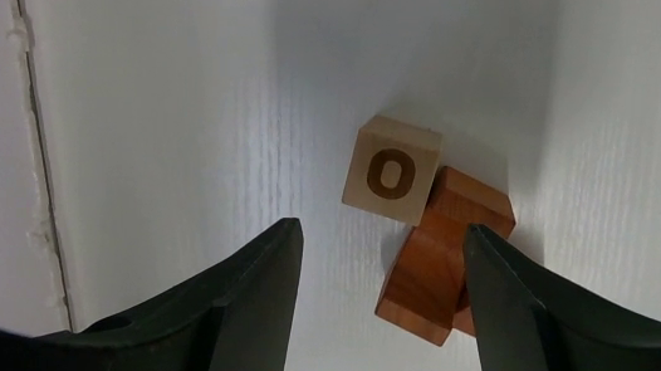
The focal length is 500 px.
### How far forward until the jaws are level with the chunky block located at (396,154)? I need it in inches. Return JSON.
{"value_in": 1.4}

